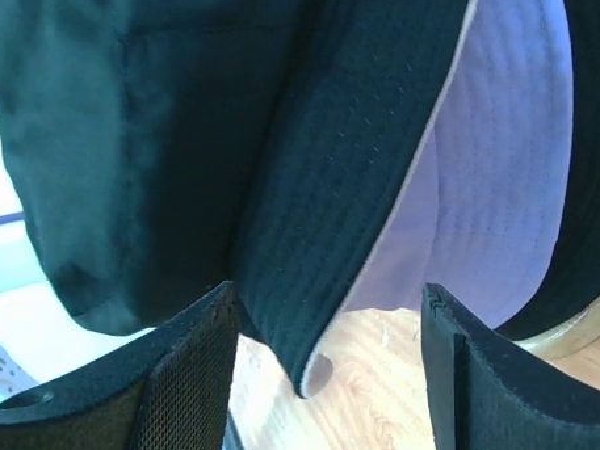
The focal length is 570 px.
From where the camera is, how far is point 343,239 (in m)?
0.172

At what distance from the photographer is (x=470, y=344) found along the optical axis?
96 millimetres

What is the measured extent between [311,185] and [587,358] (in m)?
0.190

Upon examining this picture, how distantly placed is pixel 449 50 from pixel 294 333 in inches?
3.92

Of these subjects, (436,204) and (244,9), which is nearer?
(244,9)

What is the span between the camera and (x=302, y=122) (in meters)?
0.179

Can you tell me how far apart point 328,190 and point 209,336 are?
74 millimetres

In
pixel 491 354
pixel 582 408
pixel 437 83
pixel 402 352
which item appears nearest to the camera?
pixel 582 408

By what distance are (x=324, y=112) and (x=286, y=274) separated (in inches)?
2.11

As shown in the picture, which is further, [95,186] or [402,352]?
[402,352]

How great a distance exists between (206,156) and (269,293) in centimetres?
4.9

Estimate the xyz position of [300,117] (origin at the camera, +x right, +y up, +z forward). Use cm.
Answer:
(0.0, 3.4, 18.0)

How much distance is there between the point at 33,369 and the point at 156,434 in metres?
0.920

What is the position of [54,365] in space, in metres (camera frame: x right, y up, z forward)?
(-0.375, -0.216, 0.905)

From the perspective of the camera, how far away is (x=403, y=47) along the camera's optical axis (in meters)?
0.164

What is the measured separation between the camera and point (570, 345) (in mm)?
284

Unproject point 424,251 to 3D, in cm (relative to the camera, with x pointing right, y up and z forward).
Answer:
(5.0, -1.0, 22.0)

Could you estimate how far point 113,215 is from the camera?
18.1 centimetres

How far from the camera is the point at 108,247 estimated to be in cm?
18.7

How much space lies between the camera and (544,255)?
0.703 ft

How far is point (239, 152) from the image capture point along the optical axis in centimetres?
18.5

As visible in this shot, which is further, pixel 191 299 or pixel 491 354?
pixel 191 299

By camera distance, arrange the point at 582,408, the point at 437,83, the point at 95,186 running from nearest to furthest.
the point at 582,408 → the point at 437,83 → the point at 95,186
